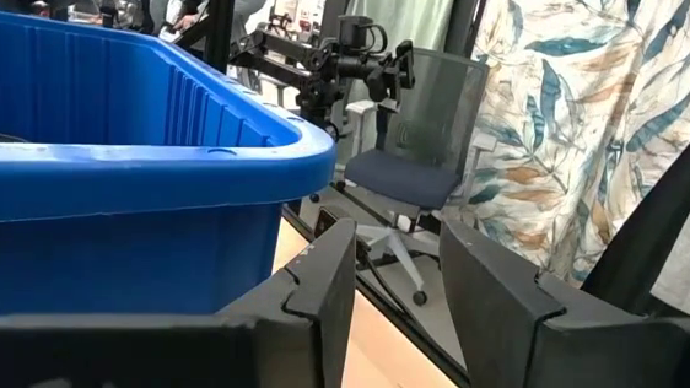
Along where the gripper points, the separation between its tips and the bin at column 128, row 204 is 25mm.
Compared with the fingertips, the bin sits off to the side by 92mm left.
